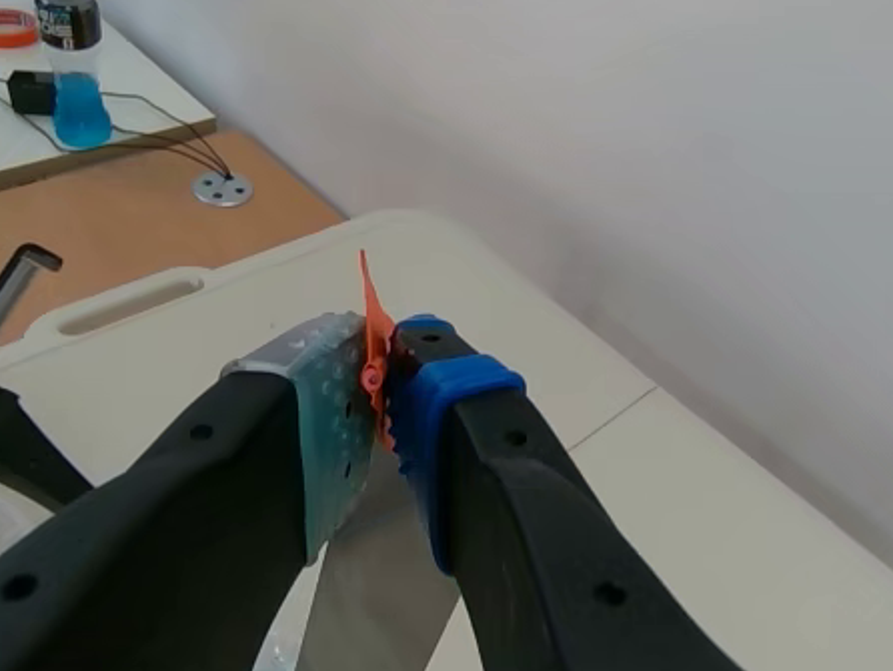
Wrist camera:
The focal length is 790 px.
Q: Determine the length of the blue solution at column 83, row 125. (in centimeters) Round it. Don't use digits.
A: Nine centimetres
Q: How wide should I open the fingers to get around the blue solution at column 83, row 125? (in centimeters) Round it. Don't use digits.
A: Six centimetres
Q: How far into the scene is the blue solution at column 83, row 125, counting from the camera? (in centimeters) Round it. Don't use digits.
A: Ninety-eight centimetres
